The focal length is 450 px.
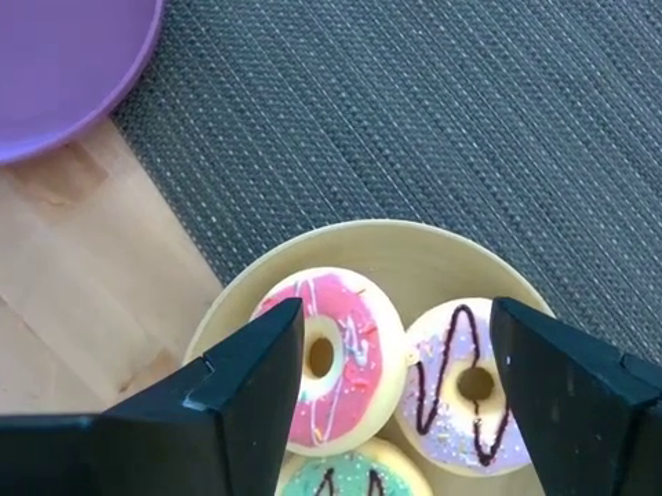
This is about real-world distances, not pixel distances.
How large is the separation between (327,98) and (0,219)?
19.5 cm

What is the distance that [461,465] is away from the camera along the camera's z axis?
0.20 meters

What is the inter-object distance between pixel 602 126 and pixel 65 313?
1.028ft

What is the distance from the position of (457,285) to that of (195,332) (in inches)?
5.23

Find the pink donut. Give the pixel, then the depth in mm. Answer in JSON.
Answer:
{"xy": [327, 350], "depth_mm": 206}

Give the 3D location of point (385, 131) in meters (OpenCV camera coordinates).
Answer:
(0.031, -0.065, 0.249)

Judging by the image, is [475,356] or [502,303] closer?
[502,303]

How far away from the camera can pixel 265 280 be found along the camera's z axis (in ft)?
0.75

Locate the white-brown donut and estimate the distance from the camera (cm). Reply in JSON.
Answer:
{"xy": [464, 386], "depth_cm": 20.6}

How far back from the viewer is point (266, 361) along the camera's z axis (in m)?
0.07

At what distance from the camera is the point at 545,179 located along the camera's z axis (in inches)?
9.38

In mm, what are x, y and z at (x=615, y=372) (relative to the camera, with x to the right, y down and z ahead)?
(44, 19, 65)

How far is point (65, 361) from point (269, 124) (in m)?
0.17

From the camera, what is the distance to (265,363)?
0.243ft

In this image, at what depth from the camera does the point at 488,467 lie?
19.4cm

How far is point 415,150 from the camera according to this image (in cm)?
24.6

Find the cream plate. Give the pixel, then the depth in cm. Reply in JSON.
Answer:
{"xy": [381, 240], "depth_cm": 22.6}

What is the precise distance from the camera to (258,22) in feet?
0.87

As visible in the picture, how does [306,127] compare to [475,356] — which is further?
[306,127]

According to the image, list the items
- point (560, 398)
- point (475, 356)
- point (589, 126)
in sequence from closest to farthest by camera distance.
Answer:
point (560, 398), point (475, 356), point (589, 126)

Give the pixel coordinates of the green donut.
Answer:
(341, 484)
